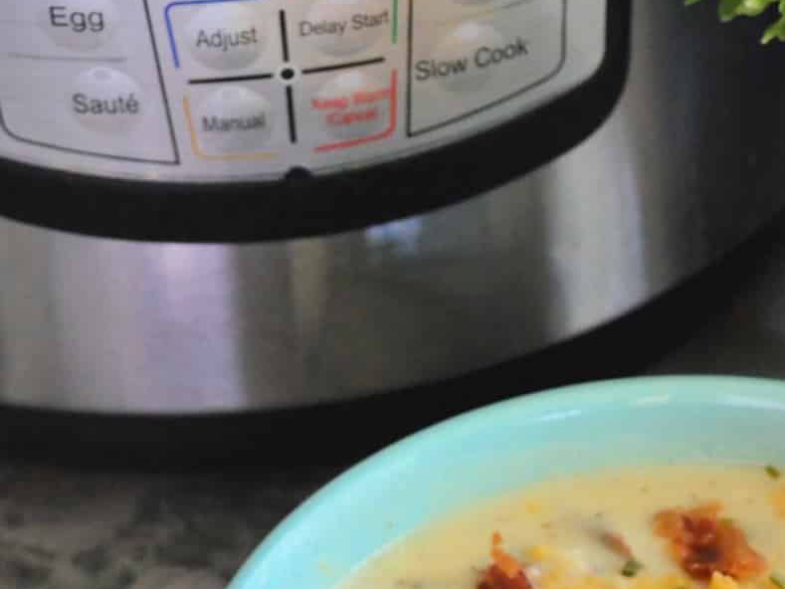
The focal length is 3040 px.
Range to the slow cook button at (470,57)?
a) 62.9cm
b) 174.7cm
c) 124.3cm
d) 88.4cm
a
